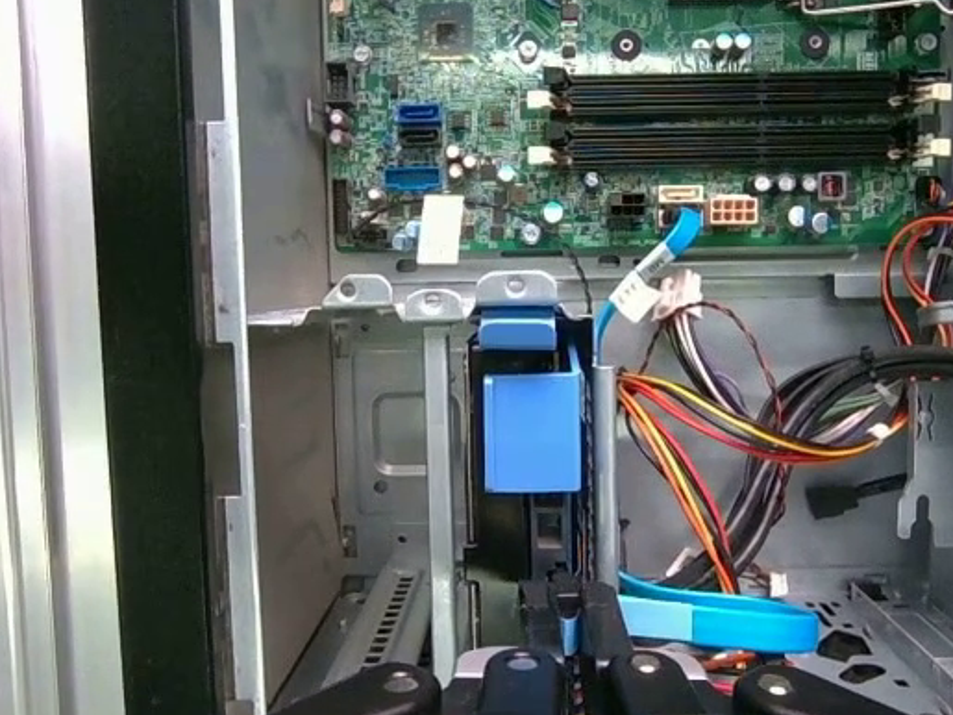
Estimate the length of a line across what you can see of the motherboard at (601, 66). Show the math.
Real size ≈ 24.3 cm
Edges: (326, 66), (939, 66)
Apparent size = 939 − 326 = 613 px
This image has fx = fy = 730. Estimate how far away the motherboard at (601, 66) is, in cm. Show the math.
Depth = focal length × real size / apparent size = 730 × 24.3 / 613 = 28.9 cm
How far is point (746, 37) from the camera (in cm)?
28.5
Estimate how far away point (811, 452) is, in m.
0.239
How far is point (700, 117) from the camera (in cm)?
28.8
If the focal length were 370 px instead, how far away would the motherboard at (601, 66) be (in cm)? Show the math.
Depth = focal length × real size / apparent size = 370 × 24.3 / 613 = 14.7 cm
